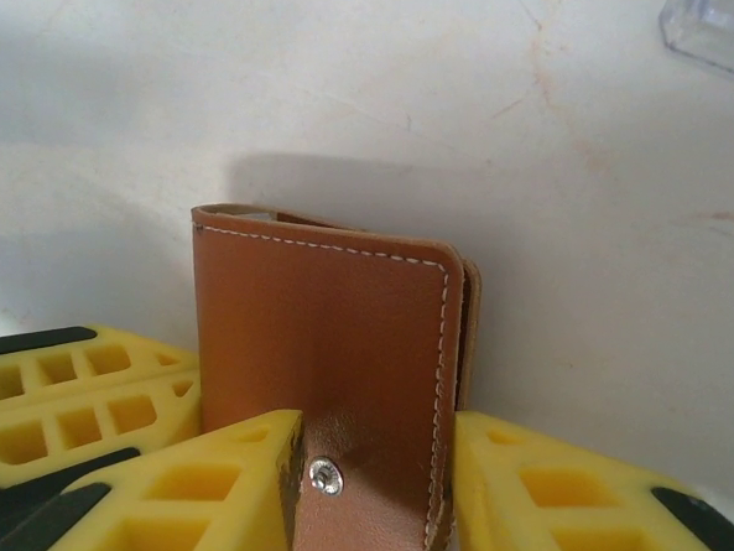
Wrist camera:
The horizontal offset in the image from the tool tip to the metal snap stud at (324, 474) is 0.4 inches to the left.
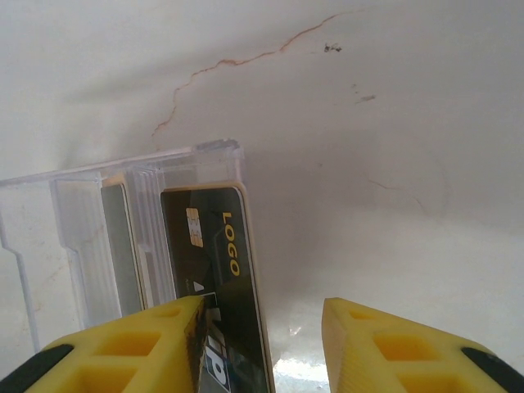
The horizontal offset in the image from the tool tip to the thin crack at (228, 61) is 0.6 inches to the left.
